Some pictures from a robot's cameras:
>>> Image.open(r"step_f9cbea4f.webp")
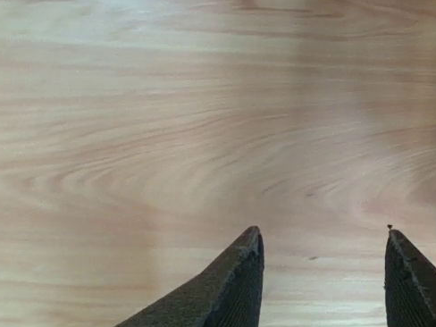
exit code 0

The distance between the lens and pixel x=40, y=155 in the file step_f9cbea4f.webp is 258 millimeters.
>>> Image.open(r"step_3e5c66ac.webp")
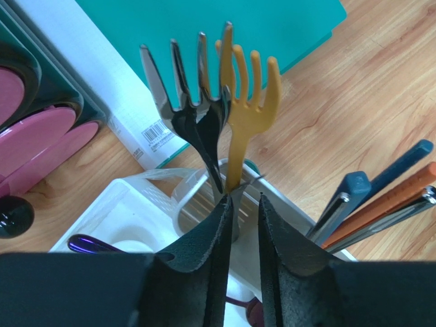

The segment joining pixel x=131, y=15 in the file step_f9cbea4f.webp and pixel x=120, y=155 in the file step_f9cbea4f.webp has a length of 62 millimeters.
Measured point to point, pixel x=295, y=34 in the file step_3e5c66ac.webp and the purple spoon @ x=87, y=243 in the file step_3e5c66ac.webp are 248 millimeters apart.
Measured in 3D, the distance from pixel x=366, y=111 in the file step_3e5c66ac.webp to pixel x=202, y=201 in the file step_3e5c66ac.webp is 246 millimeters.
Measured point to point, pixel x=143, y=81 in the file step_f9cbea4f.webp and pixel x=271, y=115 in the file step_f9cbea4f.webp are 53 millimeters apart.
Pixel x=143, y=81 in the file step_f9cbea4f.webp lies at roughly 238 millimeters from the camera.
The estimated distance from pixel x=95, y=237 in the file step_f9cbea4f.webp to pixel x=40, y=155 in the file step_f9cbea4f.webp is 48 millimeters.
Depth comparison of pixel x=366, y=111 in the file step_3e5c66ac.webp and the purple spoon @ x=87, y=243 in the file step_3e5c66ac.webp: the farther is pixel x=366, y=111 in the file step_3e5c66ac.webp.
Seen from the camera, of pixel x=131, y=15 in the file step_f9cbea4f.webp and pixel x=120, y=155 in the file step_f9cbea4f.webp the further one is pixel x=120, y=155 in the file step_f9cbea4f.webp.
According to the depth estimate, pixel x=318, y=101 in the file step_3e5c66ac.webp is 298 millimeters from the camera.
